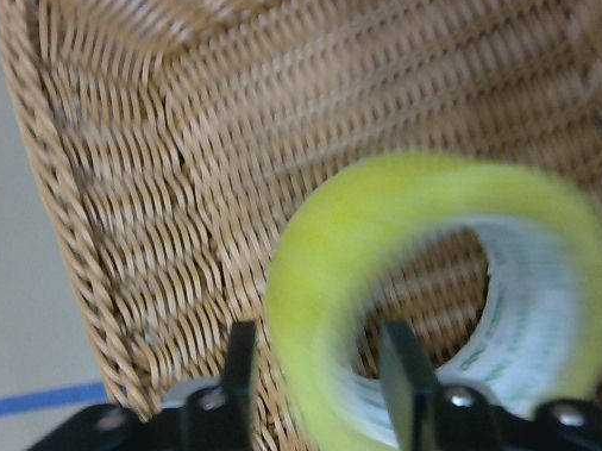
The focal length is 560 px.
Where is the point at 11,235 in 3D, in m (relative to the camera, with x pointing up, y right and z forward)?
(-0.005, -0.160, 0.301)

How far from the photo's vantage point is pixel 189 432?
0.327ft

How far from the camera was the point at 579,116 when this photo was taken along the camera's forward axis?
0.798 ft

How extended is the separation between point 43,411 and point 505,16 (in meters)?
0.31

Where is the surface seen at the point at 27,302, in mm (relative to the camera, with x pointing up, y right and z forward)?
(-43, -150, 301)

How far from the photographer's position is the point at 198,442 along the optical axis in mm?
95

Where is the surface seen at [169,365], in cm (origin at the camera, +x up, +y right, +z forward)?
(-5.9, -5.5, 23.1)

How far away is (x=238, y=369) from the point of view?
12.7cm

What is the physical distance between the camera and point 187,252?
253 millimetres

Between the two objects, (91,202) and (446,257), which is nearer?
(91,202)

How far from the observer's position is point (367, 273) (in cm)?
18.6

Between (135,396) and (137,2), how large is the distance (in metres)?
0.17

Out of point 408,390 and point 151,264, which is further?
point 151,264

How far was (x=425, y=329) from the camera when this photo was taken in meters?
0.26

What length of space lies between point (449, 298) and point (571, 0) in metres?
0.14

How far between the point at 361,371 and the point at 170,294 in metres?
0.10

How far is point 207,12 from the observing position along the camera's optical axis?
26.0 centimetres

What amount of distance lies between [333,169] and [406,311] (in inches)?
2.90

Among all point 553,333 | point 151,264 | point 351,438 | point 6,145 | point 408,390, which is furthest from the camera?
point 6,145

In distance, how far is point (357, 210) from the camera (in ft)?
0.60

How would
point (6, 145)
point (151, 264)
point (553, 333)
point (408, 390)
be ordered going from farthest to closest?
point (6, 145), point (151, 264), point (553, 333), point (408, 390)

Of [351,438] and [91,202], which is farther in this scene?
[91,202]

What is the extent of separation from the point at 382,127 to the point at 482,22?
0.206 ft
